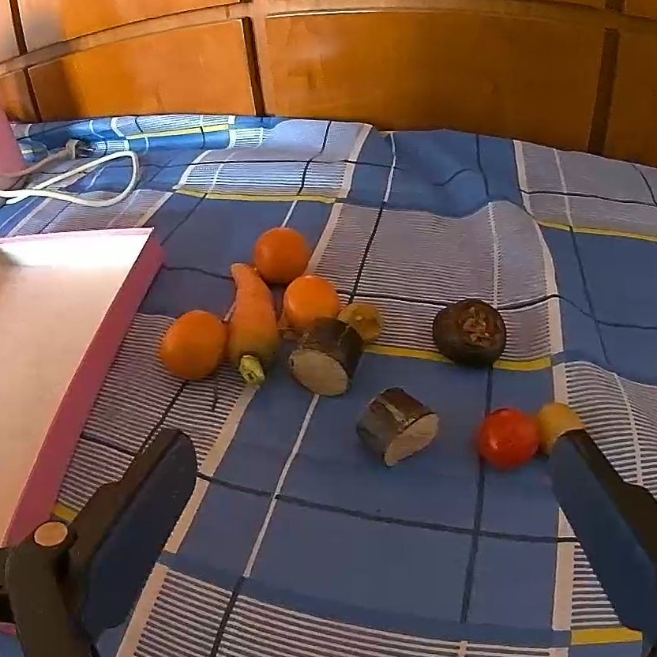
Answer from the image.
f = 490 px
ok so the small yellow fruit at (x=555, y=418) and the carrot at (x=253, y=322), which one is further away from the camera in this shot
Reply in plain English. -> The carrot is further away.
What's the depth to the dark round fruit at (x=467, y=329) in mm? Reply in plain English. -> It's about 270 mm away.
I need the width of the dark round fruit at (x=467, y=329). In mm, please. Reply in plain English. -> It measures about 42 mm.
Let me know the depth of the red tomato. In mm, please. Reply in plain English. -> It's about 214 mm away.
